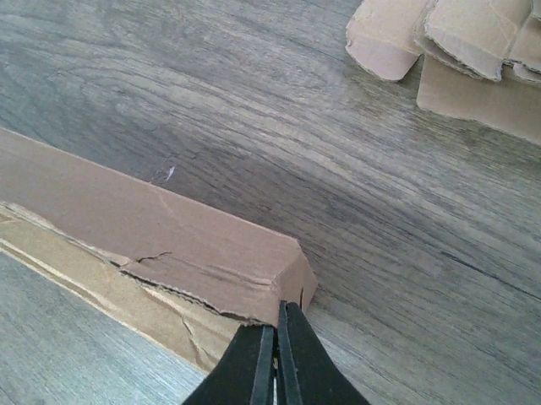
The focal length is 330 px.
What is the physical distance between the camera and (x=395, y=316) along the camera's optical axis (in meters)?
0.188

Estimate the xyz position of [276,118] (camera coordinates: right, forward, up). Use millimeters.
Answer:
(6, 242, 62)

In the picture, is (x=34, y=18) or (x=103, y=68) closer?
(x=103, y=68)

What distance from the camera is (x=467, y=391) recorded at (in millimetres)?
171

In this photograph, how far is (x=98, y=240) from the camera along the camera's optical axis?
0.111 metres

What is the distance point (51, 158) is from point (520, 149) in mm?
265

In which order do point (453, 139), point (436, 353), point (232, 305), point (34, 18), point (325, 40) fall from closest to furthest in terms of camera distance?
point (232, 305) → point (436, 353) → point (453, 139) → point (325, 40) → point (34, 18)

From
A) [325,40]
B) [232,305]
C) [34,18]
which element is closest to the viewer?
[232,305]

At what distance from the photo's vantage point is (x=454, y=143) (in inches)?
8.40

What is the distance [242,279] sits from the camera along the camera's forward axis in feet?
0.327

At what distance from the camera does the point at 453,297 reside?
186 mm

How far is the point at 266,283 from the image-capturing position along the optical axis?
99 millimetres

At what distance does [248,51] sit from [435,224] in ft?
0.632

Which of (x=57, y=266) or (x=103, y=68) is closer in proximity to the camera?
(x=57, y=266)

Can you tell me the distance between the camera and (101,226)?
119 millimetres

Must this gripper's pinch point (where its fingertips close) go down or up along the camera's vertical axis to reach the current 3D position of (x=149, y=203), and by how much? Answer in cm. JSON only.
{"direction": "up", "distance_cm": 3.4}

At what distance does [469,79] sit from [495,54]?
0.081 ft

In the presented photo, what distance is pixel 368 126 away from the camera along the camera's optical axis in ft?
0.747

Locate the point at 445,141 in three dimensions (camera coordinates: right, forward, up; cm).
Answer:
(11.6, 21.5, 4.0)

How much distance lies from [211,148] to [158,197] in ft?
0.373

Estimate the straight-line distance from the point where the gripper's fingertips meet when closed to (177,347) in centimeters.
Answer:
4.1

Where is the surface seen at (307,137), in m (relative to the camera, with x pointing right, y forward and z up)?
(0.027, 0.233, 0.046)

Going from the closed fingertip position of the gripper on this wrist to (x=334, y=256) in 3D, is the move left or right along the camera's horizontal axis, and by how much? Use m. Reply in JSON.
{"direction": "right", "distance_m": 0.039}

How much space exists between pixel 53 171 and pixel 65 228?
0.044 meters

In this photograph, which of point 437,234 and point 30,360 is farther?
point 30,360

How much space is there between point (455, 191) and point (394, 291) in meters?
0.073

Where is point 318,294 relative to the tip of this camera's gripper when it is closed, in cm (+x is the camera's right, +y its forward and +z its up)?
(2.8, 10.4, -2.2)
